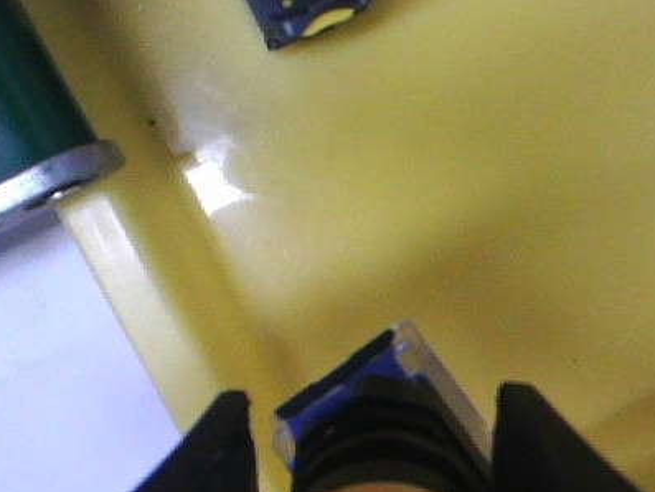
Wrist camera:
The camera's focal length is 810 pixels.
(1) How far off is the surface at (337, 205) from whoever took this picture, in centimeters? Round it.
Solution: Approximately 23 cm.
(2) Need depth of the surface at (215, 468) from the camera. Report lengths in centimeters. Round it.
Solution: Approximately 9 cm.
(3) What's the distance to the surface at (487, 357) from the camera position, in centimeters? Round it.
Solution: Approximately 23 cm.
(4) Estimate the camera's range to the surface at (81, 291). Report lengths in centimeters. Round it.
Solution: Approximately 23 cm.
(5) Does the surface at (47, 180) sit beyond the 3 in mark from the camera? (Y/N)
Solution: Y.
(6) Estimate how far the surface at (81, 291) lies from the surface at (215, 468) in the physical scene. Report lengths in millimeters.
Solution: Approximately 151 mm.
